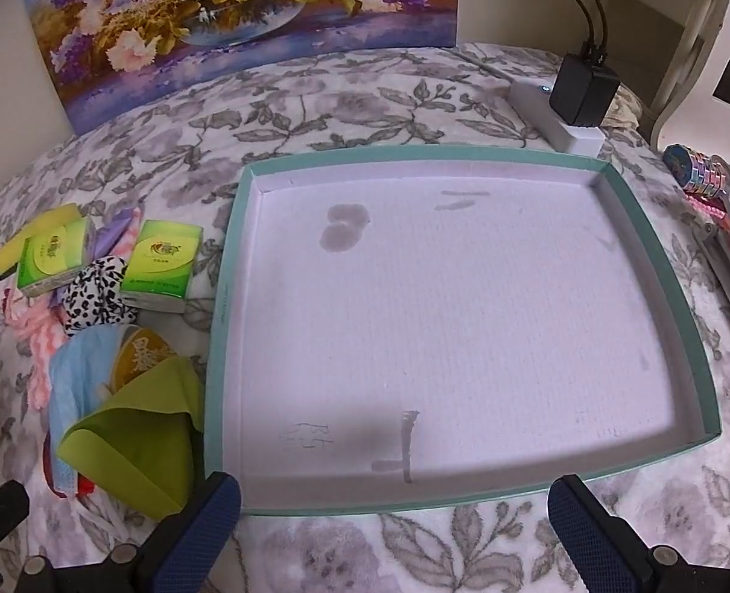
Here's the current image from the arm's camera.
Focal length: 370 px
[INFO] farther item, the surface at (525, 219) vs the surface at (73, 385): The surface at (525, 219)
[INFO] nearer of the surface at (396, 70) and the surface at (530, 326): The surface at (530, 326)
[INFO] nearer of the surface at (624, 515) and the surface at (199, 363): The surface at (624, 515)
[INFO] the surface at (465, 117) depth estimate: 324 mm
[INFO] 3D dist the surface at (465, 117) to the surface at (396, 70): 127 mm
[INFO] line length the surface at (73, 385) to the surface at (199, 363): 82 mm
